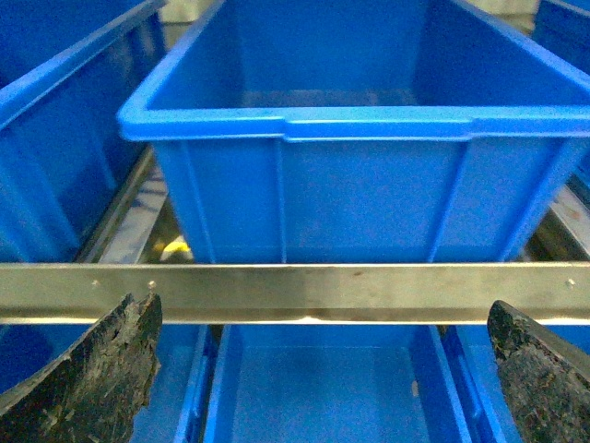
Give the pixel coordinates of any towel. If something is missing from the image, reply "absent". absent
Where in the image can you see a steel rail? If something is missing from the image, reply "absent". (x=304, y=291)
